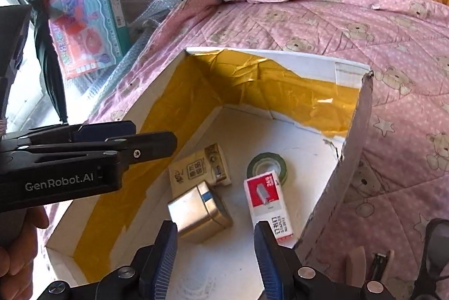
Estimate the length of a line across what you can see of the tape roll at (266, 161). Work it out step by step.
Physical span ≈ 4.7 cm
Edges: (249, 163), (287, 170)
Span in pixels = sqrt((287 - 249)^2 + (170 - 163)^2) = 39 px
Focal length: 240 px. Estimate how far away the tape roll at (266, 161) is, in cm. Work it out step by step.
Distance from the camera = focal length * physical span / span in pixels = 240 * 4.7 / 39 = 28.9 cm
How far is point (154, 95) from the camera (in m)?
0.275
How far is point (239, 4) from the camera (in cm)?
51.7
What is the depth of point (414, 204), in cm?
18.2
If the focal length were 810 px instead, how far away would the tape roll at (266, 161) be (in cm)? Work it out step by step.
Distance from the camera = focal length * physical span / span in pixels = 810 * 4.7 / 39 = 97.6 cm
